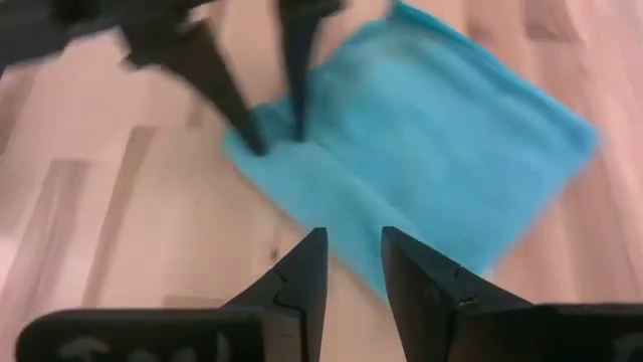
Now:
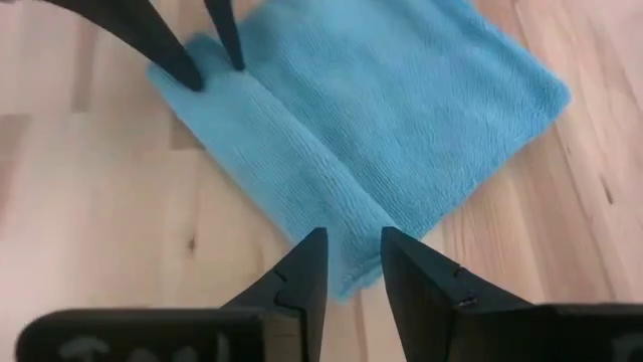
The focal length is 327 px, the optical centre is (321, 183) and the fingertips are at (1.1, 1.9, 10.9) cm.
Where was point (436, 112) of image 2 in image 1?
[482, 159]
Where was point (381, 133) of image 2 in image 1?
[433, 180]
